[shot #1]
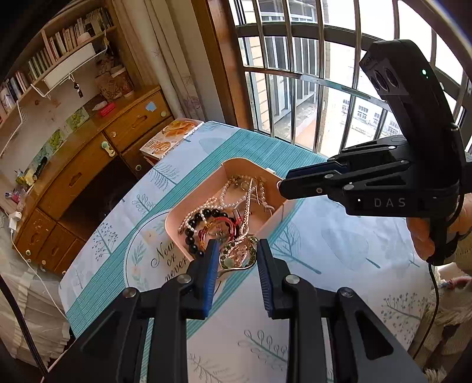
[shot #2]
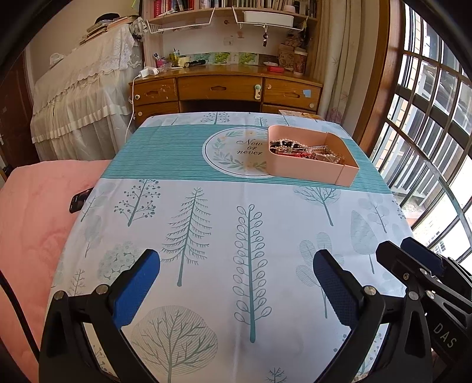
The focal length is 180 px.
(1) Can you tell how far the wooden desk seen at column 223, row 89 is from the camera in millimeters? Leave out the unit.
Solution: 892
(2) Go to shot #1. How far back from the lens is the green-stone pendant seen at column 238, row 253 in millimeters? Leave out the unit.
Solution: 128
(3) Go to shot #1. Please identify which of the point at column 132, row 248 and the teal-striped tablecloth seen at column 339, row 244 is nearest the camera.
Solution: teal-striped tablecloth seen at column 339, row 244
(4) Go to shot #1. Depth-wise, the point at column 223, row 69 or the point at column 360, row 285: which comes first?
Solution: point at column 360, row 285
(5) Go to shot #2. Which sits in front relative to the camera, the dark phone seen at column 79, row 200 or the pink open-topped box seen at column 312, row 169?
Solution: pink open-topped box
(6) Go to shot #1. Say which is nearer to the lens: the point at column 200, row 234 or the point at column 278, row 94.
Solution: point at column 200, row 234
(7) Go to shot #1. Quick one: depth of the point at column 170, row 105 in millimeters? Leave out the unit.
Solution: 793
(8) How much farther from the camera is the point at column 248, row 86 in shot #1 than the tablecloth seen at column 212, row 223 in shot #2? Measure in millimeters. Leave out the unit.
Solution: 471
